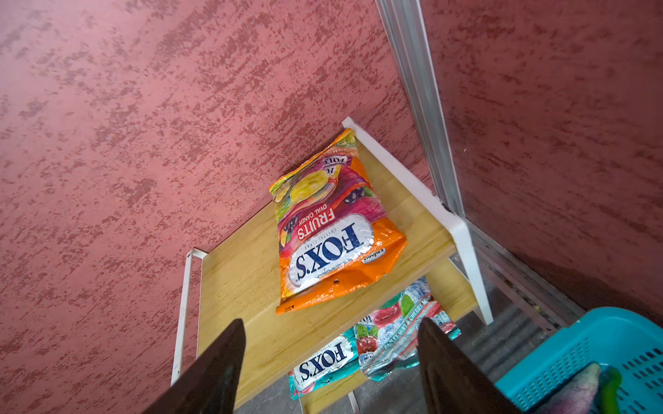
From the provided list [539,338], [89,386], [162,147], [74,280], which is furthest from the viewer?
[89,386]

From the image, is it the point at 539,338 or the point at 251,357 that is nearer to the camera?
the point at 251,357

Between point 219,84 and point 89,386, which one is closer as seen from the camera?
point 219,84

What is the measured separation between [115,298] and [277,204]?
28.3 centimetres

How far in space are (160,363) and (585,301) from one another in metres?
0.753

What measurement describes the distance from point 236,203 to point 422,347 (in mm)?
303

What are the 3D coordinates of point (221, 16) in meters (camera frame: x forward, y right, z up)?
(0.227, -0.104, 0.169)

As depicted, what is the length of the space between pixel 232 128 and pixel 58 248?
0.790 ft

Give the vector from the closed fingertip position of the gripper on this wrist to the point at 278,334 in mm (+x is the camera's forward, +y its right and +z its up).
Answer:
(127, -45, -69)

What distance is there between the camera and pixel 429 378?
83mm

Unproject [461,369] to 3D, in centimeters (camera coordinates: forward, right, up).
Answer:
(6.6, 3.8, -4.5)

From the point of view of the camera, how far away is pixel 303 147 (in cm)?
33.6

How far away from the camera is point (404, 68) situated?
0.322 meters

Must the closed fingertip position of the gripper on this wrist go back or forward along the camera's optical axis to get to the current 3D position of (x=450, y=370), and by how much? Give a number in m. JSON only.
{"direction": "back", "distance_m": 0.026}

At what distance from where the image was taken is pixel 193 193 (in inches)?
11.96

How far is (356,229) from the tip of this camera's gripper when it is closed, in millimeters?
118

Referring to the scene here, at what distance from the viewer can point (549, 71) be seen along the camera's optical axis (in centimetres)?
19.5

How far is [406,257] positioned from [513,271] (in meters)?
0.407

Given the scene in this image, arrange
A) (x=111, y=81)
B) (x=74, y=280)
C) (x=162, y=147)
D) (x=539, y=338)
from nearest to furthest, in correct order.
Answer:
(x=111, y=81)
(x=162, y=147)
(x=74, y=280)
(x=539, y=338)

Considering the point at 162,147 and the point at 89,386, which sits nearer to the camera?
the point at 162,147

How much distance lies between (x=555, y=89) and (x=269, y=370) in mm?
340

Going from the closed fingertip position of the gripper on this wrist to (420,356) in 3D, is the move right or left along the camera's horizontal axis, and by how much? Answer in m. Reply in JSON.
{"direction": "right", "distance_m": 0.037}

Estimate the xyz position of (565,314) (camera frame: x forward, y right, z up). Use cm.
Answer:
(38.2, 39.1, -17.5)

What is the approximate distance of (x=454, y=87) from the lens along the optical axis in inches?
12.08

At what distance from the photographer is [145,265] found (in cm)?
32.9

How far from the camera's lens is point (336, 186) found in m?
0.235

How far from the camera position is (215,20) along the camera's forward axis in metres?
0.227
